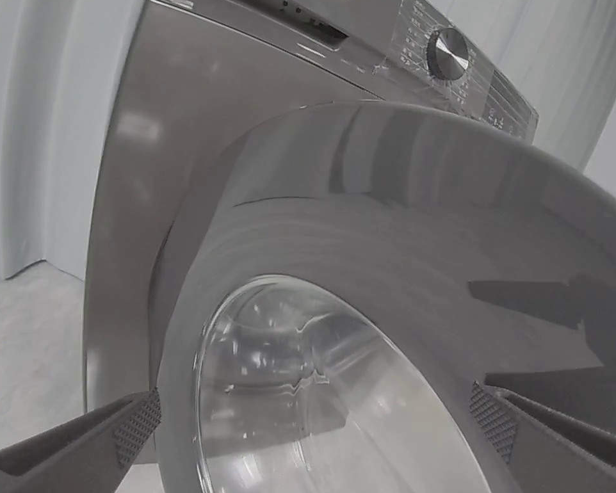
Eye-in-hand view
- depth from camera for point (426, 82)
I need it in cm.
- Close to 32.8 centimetres.
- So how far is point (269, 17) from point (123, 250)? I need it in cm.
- roughly 24.9 centimetres
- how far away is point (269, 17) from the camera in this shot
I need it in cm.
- The camera is 23.8 centimetres from point (269, 17).
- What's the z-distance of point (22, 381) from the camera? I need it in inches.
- It's 21.0 inches away.
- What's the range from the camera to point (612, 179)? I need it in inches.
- Estimated at 71.0 inches.
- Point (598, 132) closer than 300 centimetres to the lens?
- Yep.
